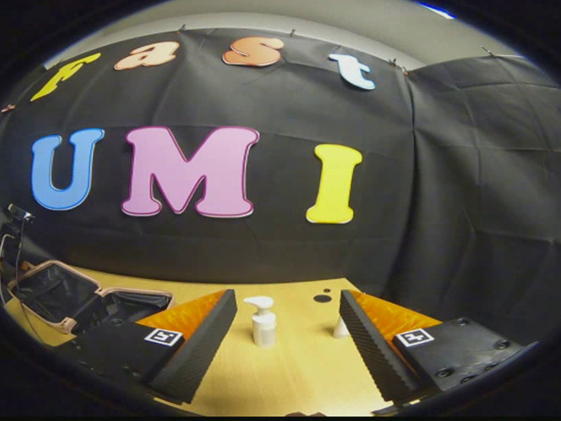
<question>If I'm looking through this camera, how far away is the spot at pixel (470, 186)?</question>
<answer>58.8 cm</answer>
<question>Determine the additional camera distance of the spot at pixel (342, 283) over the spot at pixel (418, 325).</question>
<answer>65.7 cm</answer>
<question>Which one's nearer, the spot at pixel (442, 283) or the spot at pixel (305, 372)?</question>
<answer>the spot at pixel (305, 372)</answer>
